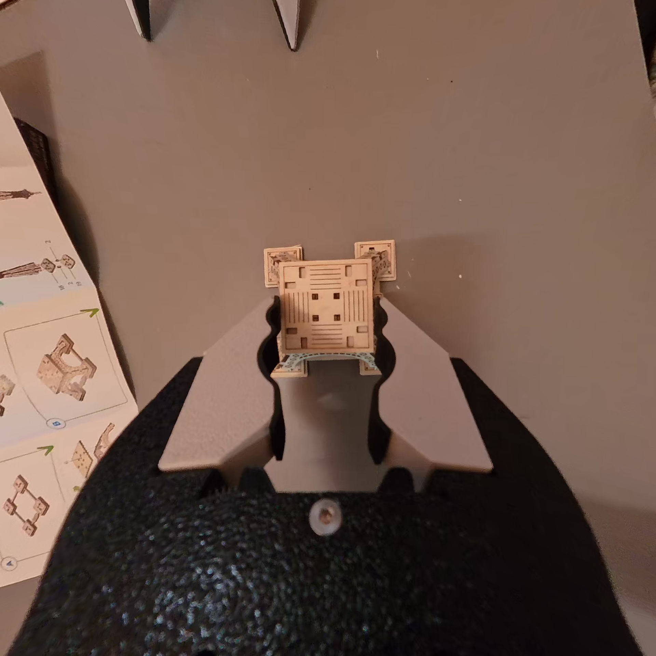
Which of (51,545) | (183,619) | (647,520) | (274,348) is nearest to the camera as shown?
(183,619)

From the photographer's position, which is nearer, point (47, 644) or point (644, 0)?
point (47, 644)

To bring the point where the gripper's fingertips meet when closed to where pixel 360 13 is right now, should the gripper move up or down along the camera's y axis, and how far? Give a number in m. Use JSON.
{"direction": "up", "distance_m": 0.188}

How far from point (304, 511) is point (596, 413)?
0.20 metres

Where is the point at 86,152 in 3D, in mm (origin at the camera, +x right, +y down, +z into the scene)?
(-169, -123, 192)

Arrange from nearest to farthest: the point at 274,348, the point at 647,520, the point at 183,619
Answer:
1. the point at 183,619
2. the point at 274,348
3. the point at 647,520

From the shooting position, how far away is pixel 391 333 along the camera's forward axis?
105 mm

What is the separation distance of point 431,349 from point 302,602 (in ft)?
0.26

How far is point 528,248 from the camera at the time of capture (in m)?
0.17

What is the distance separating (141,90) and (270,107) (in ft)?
0.30

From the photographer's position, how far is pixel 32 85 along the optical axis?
19.5cm

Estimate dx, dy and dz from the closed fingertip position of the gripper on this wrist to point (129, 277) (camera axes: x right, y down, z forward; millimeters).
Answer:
(-137, -20, 37)

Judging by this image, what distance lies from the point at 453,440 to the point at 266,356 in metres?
0.06

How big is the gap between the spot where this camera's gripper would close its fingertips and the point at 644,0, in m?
0.29

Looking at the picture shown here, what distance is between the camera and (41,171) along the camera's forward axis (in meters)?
0.19

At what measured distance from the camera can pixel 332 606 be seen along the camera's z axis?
0.132ft

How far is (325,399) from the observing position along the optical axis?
17.9 centimetres

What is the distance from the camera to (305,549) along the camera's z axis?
4.6 cm

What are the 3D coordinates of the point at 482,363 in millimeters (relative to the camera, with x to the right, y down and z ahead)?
(96, 22, 171)

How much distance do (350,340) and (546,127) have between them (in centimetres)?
18.0

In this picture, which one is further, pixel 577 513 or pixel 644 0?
pixel 644 0

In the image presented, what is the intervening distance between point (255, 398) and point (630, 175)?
244mm

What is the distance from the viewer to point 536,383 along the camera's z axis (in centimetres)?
16.8

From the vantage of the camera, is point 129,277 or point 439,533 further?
point 129,277

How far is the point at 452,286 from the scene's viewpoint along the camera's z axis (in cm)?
17.3

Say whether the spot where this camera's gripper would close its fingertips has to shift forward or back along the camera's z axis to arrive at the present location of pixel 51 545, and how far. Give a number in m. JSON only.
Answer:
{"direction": "forward", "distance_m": 0.031}

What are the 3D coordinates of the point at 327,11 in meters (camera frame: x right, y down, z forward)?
(-0.001, -0.206, 0.179)
